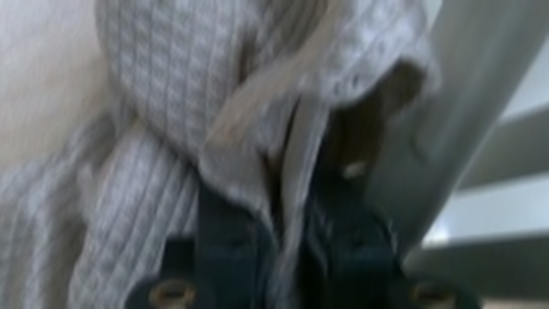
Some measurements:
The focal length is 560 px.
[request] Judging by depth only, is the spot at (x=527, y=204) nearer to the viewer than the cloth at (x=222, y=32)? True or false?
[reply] False
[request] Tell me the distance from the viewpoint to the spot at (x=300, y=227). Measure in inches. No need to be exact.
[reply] 3 inches
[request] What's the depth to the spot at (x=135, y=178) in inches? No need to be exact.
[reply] 4 inches
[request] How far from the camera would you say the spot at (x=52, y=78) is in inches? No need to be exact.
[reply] 5 inches
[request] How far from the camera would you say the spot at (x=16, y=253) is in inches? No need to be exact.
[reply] 4 inches
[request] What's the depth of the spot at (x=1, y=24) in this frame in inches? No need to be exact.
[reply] 5 inches
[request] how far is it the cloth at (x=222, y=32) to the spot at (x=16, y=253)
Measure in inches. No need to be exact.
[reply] 2 inches
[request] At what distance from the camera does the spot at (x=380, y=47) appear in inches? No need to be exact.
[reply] 3 inches
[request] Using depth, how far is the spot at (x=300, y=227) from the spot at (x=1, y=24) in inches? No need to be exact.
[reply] 3 inches
